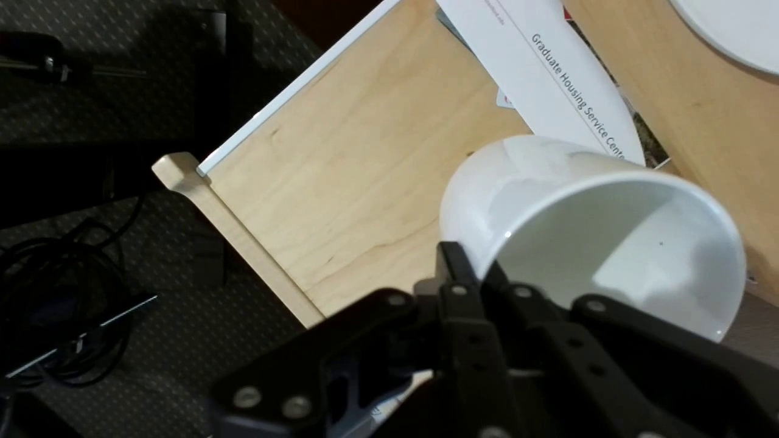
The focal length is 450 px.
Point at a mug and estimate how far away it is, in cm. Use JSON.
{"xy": [614, 244], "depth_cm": 19.9}
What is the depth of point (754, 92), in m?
0.304
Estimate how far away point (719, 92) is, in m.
0.306
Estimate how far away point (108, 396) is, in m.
1.259
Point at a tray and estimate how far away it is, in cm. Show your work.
Position in the image: (341, 182)
Edges: (240, 254), (495, 85)
Size in pixels = sqrt((495 - 240)**2 + (254 - 85)**2) = 306 px
Physical size ~ 24.9 cm
Distance = focal length * physical size / size in pixels = 450 * 24.9 / 306 = 36.6 cm
